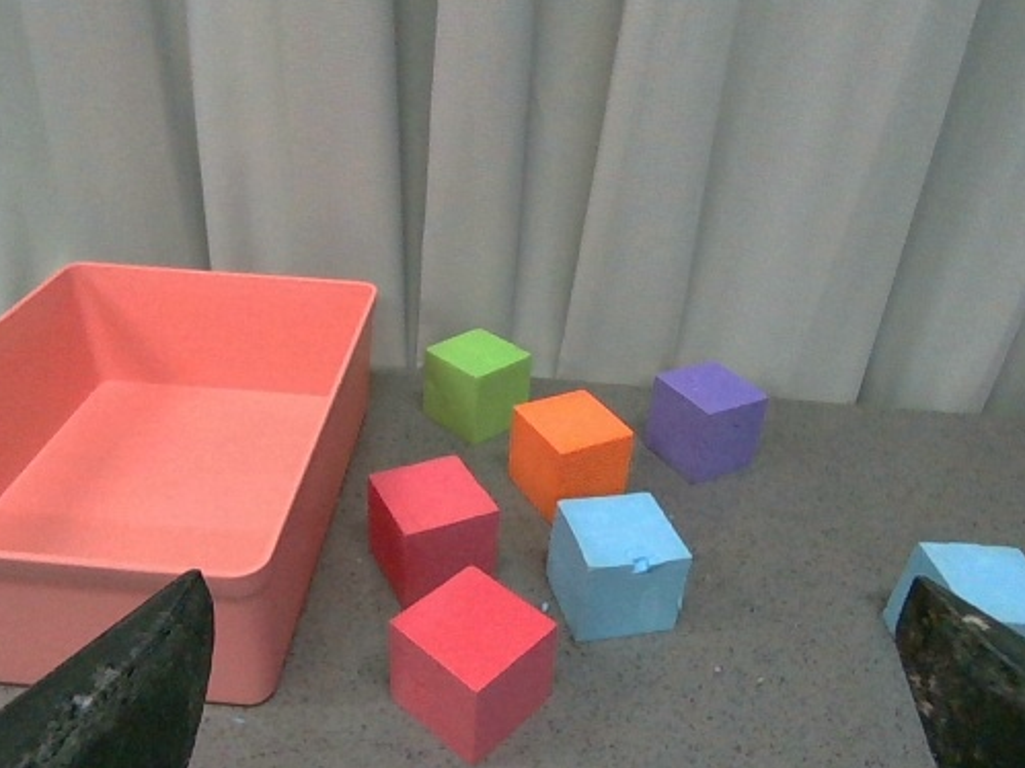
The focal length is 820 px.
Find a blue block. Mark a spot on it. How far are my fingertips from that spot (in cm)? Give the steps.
Where the fingertips would meet: pixel (545, 626), depth ~ 10.2 cm
Blue block: pixel (619, 559), depth ~ 44.0 cm
Ahead = object depth - fingertip depth = 44.0 - 10.2 = 33.8 cm
Right of the fingertips ~ 6.9 cm
Down from the fingertips ~ 3.6 cm
Straight-line distance = sqrt(ahead**2 + right**2 + down**2) = sqrt(33.8**2 + 6.9**2 + 3.6**2) = 34.7 cm
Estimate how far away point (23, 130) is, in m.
0.674
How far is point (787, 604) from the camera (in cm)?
50.3
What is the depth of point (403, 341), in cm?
73.7
